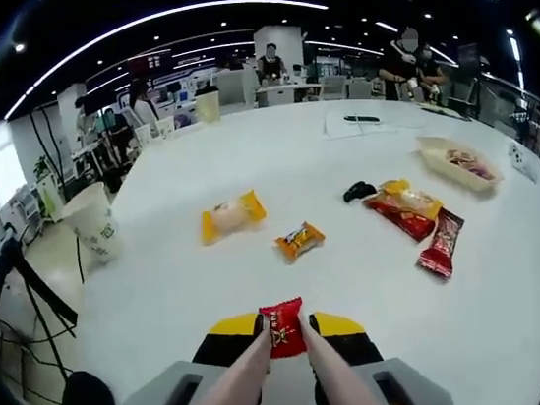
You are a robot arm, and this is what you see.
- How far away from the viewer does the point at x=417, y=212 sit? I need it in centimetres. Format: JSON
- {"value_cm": 18.7}
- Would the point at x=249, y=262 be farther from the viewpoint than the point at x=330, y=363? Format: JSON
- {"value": true}
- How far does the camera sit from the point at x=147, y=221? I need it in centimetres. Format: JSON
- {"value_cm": 25.7}
